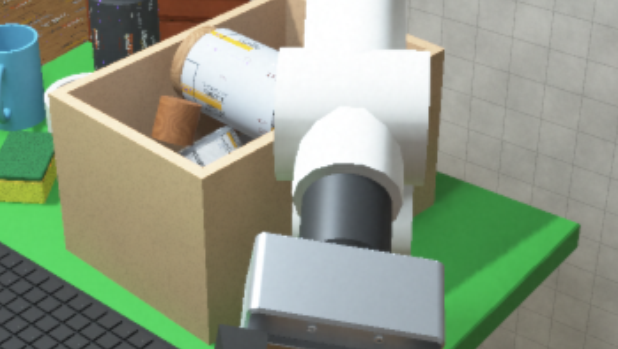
Between pixel (115,158) and pixel (30,144), what's the distance, in metres?
~0.26 m

Between the mug at (11,77) and the sponge at (23,169), what's the distance, in metres?
~0.14 m

Between the jar at (123,11) and pixel (429,208), what's the distance, in metres?
~0.40 m

Between pixel (140,232) and the cylinder at (176,121), what's the distance, in metres?
~0.10 m

